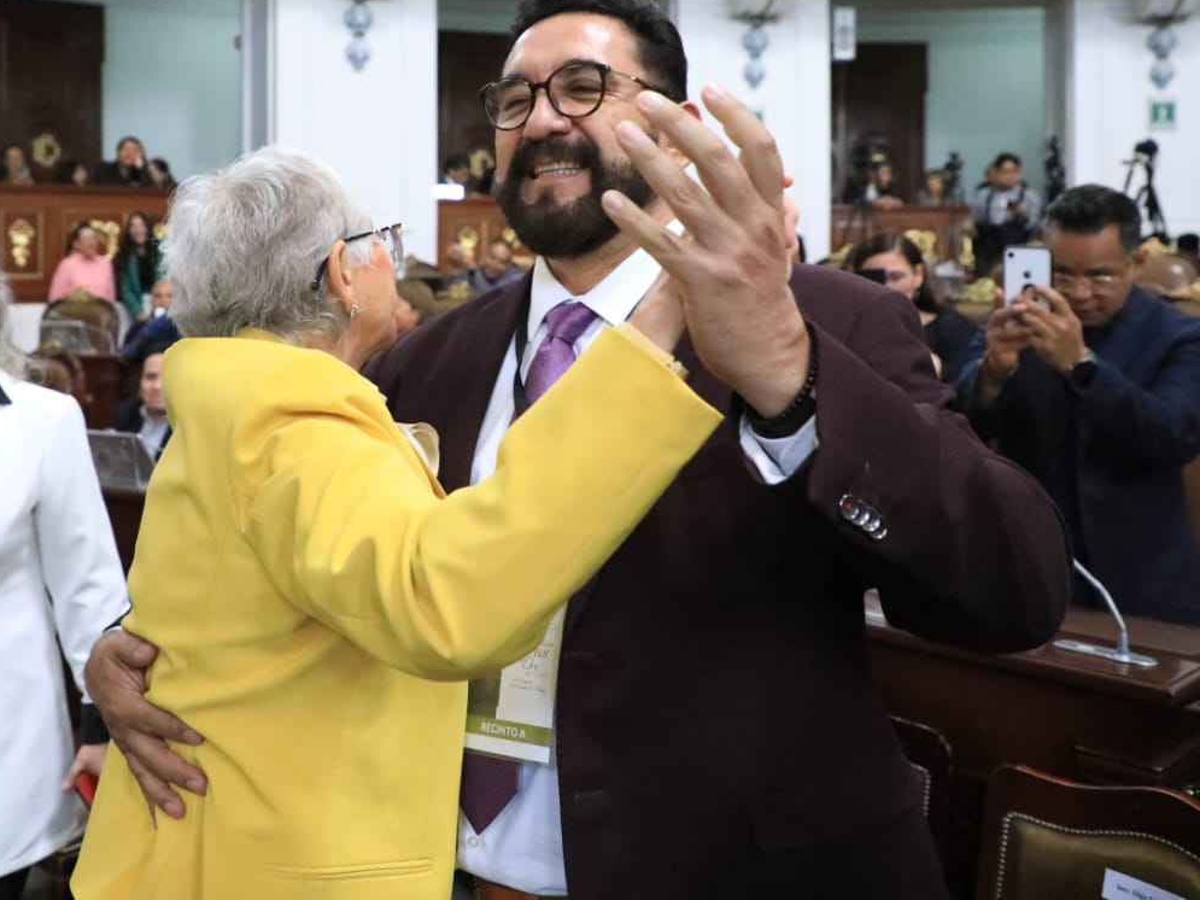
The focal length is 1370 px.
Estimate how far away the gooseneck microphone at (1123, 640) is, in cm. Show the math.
Edge pixels: (1055, 642), (1156, 664)
True size across the line of sight ≈ 16.6 cm
Size in pixels = √((1156 - 1055)² + (664 - 642)²) = 103 px
Distance from the camera = focal length × true size / size in pixels = 1370 × 16.6 / 103 = 220.8 cm
